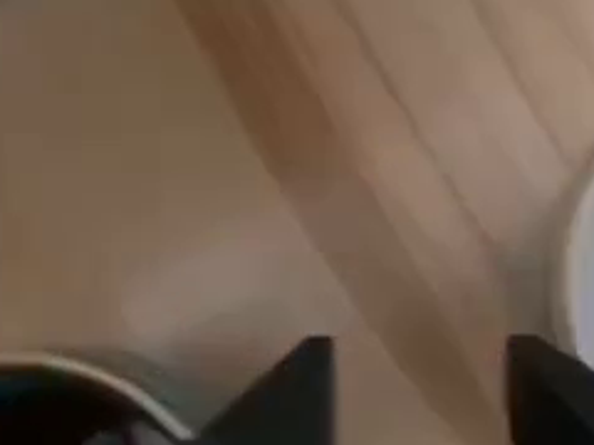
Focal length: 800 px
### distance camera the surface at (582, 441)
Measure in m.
0.077m

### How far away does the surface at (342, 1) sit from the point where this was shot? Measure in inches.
10.9in

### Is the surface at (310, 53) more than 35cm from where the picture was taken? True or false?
False

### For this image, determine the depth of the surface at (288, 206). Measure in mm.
271mm

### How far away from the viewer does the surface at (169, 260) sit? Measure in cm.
27.3cm

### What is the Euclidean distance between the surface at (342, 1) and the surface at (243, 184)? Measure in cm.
7.2cm

